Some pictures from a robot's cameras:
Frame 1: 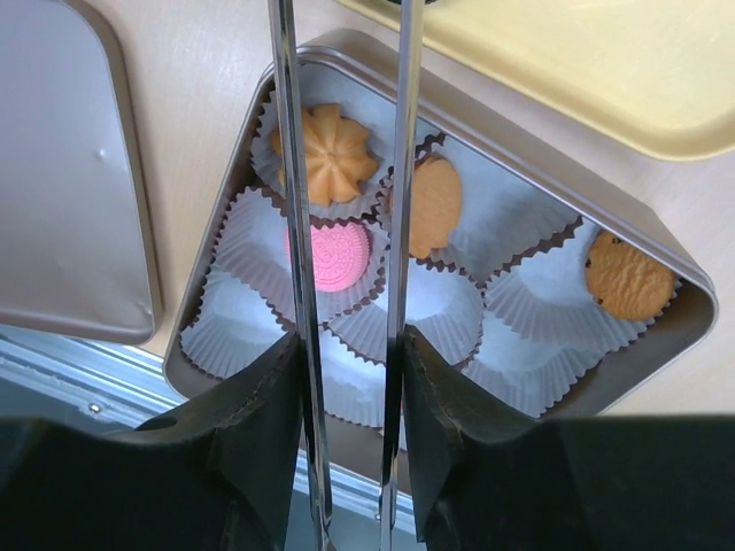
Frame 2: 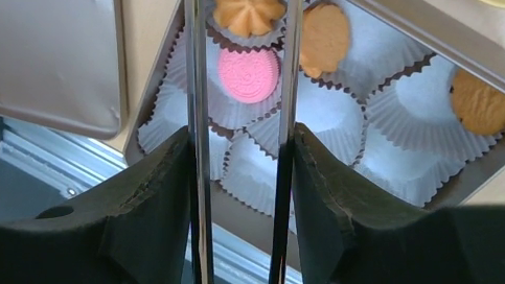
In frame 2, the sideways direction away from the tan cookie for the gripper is left.
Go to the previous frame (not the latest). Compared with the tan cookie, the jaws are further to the left in the image.
